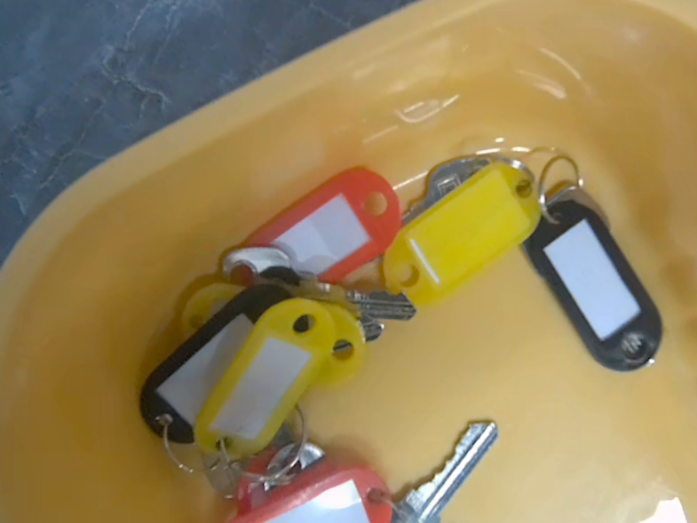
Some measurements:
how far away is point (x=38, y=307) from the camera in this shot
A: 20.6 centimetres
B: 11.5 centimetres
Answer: B
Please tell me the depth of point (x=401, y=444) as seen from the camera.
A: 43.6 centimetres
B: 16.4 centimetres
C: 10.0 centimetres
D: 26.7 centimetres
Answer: B
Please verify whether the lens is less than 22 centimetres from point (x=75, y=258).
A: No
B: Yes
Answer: B
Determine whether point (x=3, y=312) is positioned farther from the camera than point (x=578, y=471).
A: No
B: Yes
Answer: A
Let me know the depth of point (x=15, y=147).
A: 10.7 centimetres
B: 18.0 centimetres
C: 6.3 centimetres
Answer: B
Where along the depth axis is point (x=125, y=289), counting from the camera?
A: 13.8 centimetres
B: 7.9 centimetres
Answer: A
